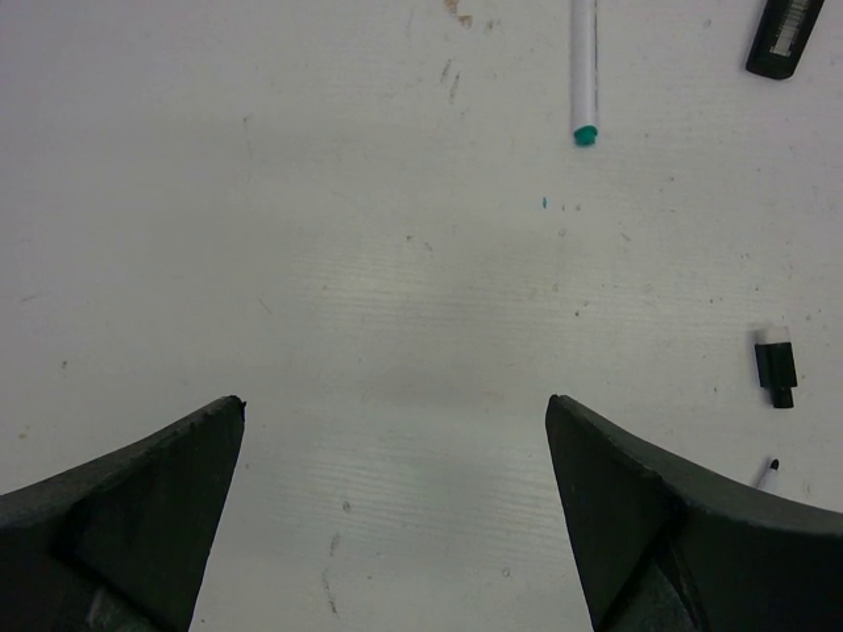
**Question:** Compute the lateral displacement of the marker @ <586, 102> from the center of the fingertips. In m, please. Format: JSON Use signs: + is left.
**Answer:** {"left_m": -0.096}

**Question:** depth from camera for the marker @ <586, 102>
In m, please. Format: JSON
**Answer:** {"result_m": 0.280}

